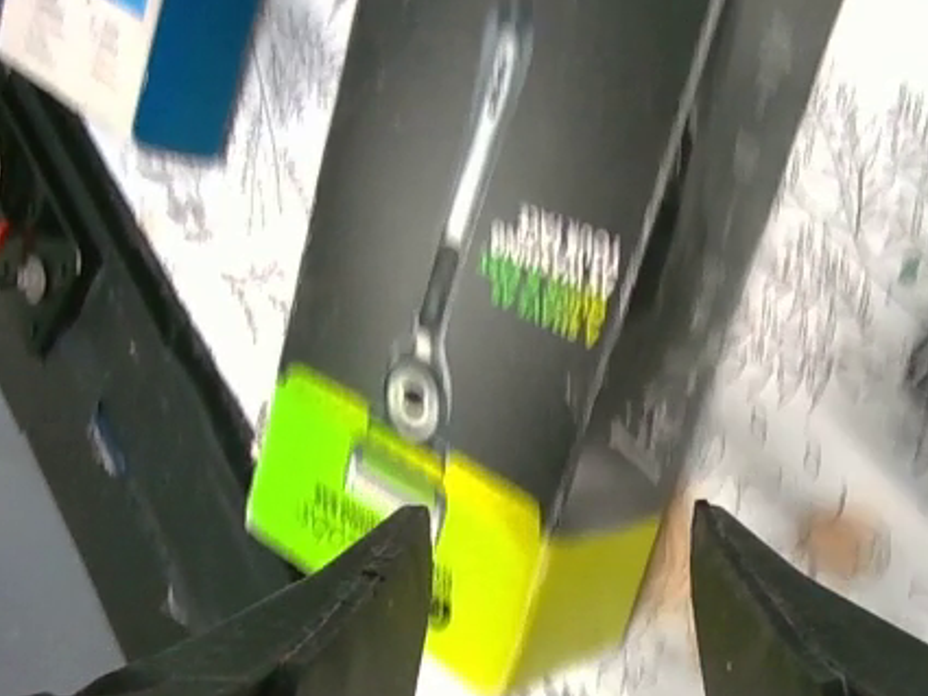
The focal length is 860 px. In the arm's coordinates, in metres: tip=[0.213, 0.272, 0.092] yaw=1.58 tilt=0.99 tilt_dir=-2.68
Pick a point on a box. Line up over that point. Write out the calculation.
Box: pixel (555, 153)
Going straight down, the gripper lands at: (737, 485)
Error right in the image ≈ -0.016 m
Error up in the image ≈ 0.072 m
Image right, in the arm's axes = (cos(yaw), sin(yaw)) = (cos(1.58), sin(1.58)) = (-0.009, 1.000)
Image up, in the arm's axes = (-sin(yaw), cos(yaw)) = (-1.000, -0.009)
Move = error right × image right + error up × image up = -0.016 × (-0.009, 1.000) + 0.072 × (-1.000, -0.009) = (-0.072, -0.017) m
New position = tip + move = (0.213, 0.272) + (-0.072, -0.017) = (0.141, 0.255) m
Length of the move = √((-0.072)² + (-0.017)²) = 0.074 m
Already lined up (within 0.02 m)? 0.074 ≥ 0.02, so no
